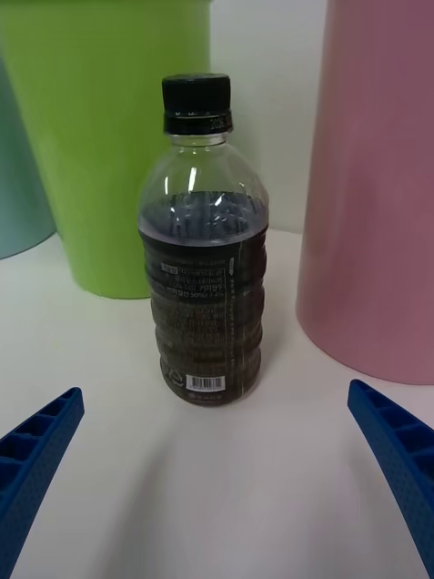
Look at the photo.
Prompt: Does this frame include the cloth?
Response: no

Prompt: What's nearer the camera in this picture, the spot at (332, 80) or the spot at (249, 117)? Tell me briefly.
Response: That's the spot at (332, 80).

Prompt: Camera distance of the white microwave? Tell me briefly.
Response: I don't see the white microwave anywhere in the frame.

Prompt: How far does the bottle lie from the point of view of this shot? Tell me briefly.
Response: Roughly 16.0 cm from the viewpoint.

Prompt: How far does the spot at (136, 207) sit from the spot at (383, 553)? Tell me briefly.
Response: Approximately 25.3 cm.

